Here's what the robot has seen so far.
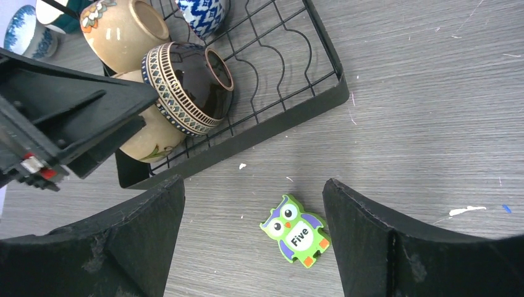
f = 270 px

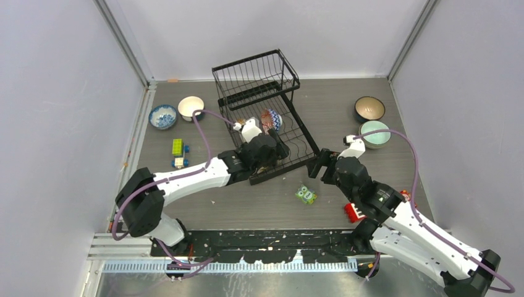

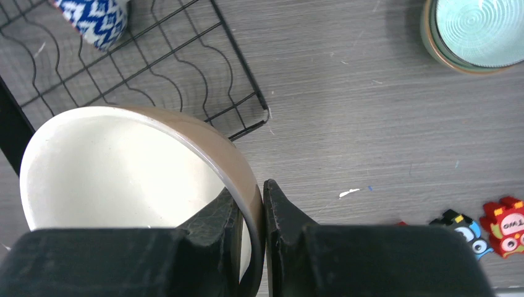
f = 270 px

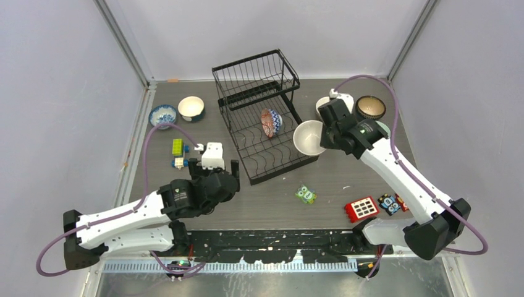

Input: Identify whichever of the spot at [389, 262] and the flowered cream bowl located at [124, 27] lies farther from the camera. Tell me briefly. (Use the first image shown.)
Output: Probably the flowered cream bowl located at [124, 27].
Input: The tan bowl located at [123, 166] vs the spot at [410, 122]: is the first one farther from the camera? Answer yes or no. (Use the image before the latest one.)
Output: no
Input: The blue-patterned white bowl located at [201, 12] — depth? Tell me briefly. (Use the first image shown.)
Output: It's 12.1 in away.
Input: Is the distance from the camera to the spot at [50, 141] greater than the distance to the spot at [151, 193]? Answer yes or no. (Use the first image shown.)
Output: yes
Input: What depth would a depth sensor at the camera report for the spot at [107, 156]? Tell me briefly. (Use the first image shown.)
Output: The spot at [107, 156] sits about 9.9 in away.
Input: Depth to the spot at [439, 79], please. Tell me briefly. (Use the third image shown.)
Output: Looks like 12.9 in.
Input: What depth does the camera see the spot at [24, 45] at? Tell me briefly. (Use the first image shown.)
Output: The spot at [24, 45] sits about 22.1 in away.
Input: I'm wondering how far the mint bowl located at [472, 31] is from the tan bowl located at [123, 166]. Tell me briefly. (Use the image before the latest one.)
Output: roughly 12.8 in
